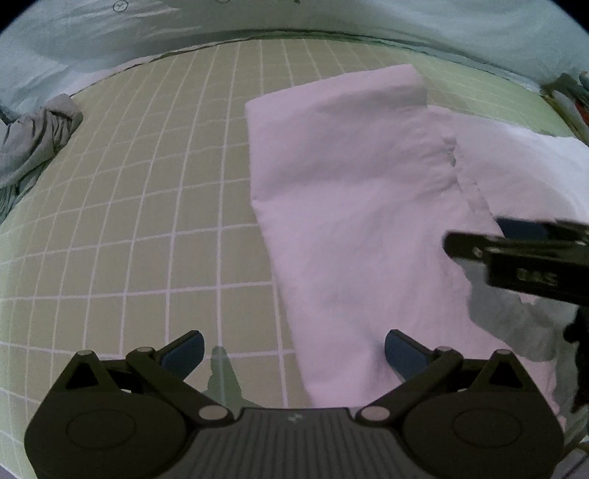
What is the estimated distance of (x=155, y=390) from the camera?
2.68 inches

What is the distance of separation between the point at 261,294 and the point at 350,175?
11.3 cm

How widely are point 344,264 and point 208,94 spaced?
0.270 metres

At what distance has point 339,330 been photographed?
0.530ft

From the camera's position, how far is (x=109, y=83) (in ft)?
1.091

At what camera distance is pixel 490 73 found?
1.227ft

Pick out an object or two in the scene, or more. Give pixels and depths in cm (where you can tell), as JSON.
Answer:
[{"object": "green checked mat", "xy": [147, 206], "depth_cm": 21.0}, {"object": "crumpled grey garment", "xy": [33, 140]}, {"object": "white garment", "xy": [353, 206], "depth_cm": 19.7}]

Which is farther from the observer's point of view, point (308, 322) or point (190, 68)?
point (190, 68)

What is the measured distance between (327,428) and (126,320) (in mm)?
172

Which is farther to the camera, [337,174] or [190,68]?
[190,68]

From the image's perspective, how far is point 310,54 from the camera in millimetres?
331

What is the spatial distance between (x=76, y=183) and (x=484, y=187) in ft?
1.393

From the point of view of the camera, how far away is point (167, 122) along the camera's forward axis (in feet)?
0.855

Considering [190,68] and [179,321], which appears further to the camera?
[190,68]

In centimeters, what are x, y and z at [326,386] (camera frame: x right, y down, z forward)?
(1.9, 7.1, 15.0)

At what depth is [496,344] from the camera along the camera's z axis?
15.7cm

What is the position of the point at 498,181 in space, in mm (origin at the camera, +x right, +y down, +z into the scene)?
(208, -84, 213)

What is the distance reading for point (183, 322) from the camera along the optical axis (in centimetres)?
17.1
